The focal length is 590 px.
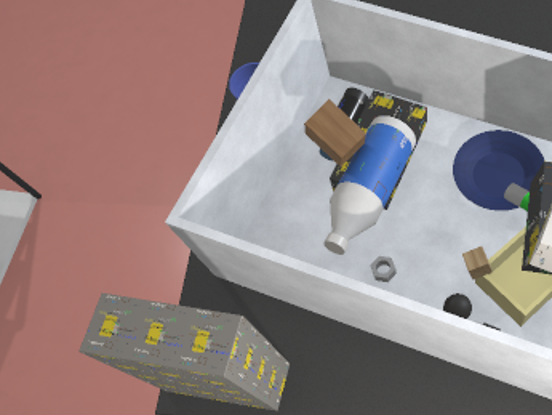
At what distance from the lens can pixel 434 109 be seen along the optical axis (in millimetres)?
957

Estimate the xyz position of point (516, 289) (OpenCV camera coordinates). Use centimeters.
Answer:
(33.2, 11.1, 77.8)

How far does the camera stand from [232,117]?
822 millimetres

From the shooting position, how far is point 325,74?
1021 mm

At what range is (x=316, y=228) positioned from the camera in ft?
2.972

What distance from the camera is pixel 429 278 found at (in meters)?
0.822

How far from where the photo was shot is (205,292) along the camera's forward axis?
90.3 centimetres

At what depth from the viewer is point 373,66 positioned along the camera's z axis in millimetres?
955

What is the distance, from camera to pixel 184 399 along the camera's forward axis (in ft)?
2.730

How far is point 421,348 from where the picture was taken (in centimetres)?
76.2

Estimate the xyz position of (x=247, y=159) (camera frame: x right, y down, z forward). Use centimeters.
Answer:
(-3.6, -6.5, 87.4)
